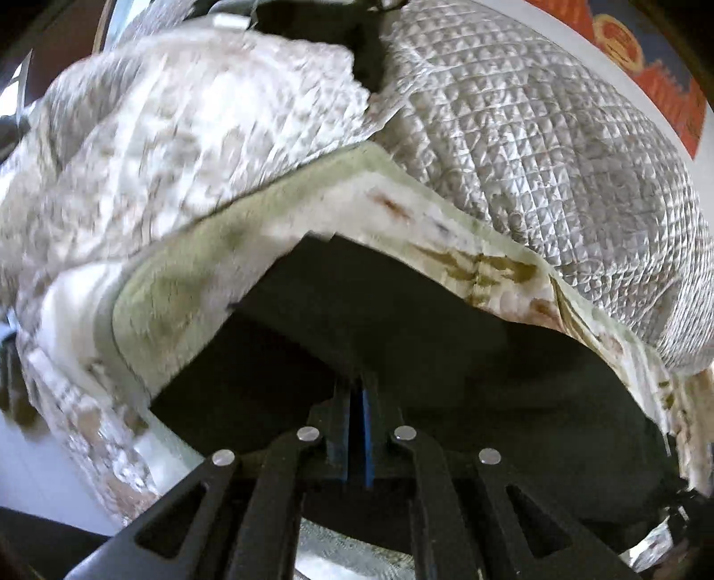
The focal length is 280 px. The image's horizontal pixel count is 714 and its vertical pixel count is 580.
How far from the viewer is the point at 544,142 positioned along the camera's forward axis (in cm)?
34.9

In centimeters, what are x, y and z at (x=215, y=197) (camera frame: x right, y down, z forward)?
(-10.8, -8.7, 18.6)

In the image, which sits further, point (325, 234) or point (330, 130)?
point (330, 130)

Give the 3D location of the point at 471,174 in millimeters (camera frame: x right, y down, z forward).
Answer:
(210, -234, 412)

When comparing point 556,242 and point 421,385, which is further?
point 556,242

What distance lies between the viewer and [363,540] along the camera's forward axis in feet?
0.281

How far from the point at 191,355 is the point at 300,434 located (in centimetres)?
8.0

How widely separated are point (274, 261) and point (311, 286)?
3.4 cm

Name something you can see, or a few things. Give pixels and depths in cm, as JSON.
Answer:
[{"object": "pants", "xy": [401, 321], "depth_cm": 16.7}]

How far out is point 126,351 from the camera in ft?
0.335

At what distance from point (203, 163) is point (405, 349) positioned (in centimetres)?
19.3

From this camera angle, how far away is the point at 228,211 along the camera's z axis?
0.604 feet

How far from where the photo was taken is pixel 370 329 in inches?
6.02

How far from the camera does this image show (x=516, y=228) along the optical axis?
0.433m

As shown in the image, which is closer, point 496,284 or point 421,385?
point 421,385

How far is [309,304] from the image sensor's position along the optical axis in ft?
0.495

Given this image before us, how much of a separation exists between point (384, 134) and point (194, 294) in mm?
435

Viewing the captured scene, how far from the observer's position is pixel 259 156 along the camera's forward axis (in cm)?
20.6
